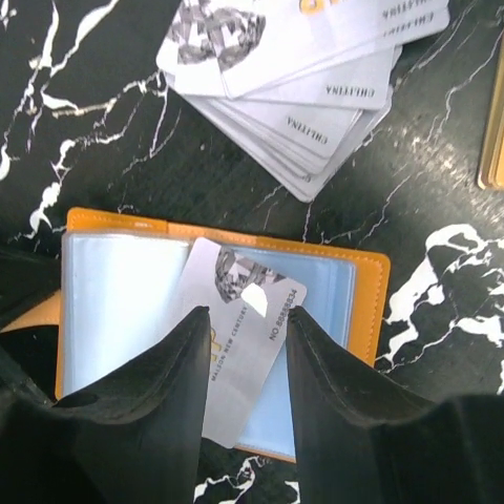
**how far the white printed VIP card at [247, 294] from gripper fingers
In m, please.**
0.052 m

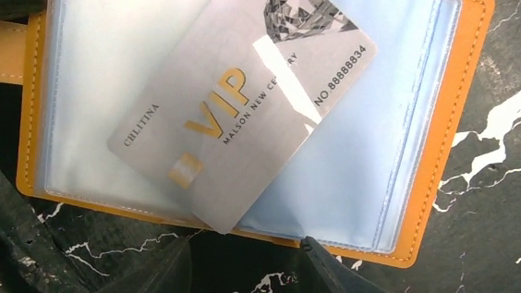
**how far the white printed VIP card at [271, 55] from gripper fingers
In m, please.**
0.067 m

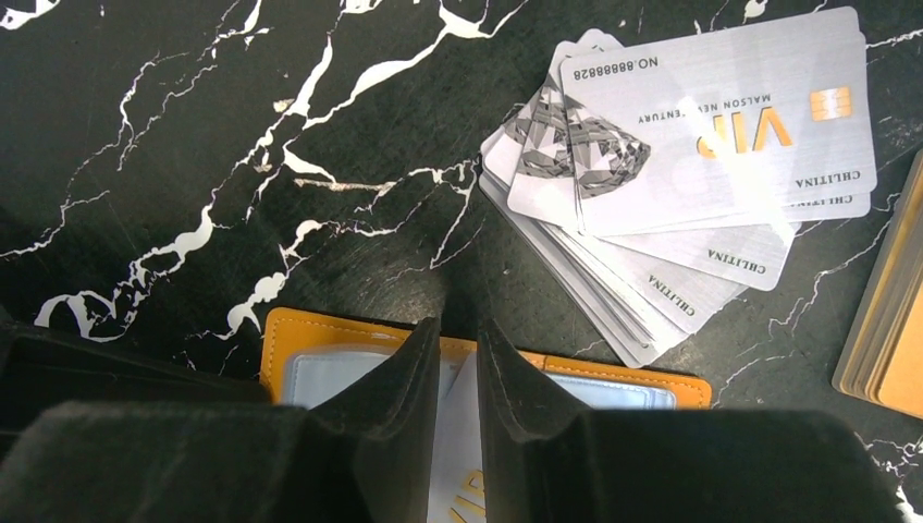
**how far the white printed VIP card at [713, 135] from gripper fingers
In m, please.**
0.096 m

